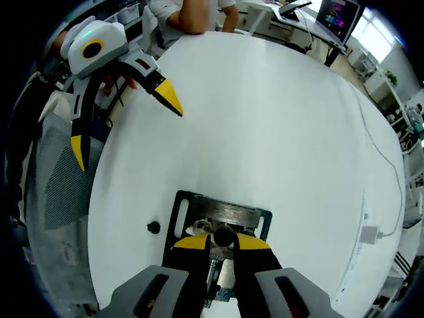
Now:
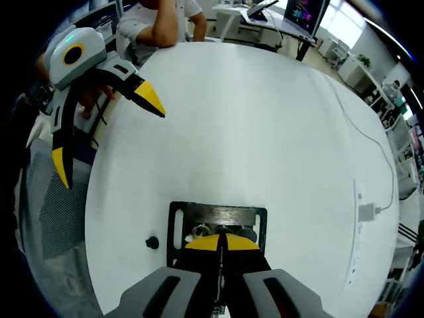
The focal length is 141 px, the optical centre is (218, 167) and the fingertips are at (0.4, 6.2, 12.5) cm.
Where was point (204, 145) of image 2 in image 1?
[218, 141]
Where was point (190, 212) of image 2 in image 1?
[194, 205]
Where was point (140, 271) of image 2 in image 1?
[139, 253]
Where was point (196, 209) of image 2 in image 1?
[201, 203]
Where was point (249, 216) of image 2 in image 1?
[252, 218]
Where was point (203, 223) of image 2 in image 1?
[206, 218]
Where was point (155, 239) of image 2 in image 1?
[157, 225]
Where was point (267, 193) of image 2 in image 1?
[274, 197]
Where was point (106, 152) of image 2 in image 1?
[120, 136]
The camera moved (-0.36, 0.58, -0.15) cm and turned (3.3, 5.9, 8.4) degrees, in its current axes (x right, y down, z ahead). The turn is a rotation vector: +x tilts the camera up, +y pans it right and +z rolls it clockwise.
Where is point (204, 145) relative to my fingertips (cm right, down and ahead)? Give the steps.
Match in image 1: (218, 141)
Lens distortion: small
With the camera's turn undone = (218, 141) rotated by (-3.3, -5.9, -8.4) degrees = (200, 150)
Parallax in y = 150 - 145 = 5 px, too small to triangulate
Estimated depth ~ 21.5 cm
Right of the camera ~ -2.2 cm
Down from the camera ~ -3.5 cm
Offset = (right, down, depth) - fingertips = (-2.2, -3.5, 21.5) - (0.4, 6.2, 12.5) = (-2.6, -9.7, 9.0) cm
Is that point where the fingertips would close? no
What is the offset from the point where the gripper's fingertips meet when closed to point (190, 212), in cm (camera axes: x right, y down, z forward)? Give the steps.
Match in image 1: (194, 205)
Lens distortion: small
With the camera's turn undone = (194, 205) rotated by (-3.3, -5.9, -8.4) degrees = (185, 219)
Parallax in y = 219 - 212 = 7 px, too small to triangulate
Estimated depth ~ 14.2 cm
Right of the camera ~ -3.0 cm
Down from the camera ~ 4.7 cm
Offset = (right, down, depth) - fingertips = (-3.0, 4.7, 14.2) - (0.4, 6.2, 12.5) = (-3.4, -1.5, 1.7) cm
Is that point where the fingertips would close? no
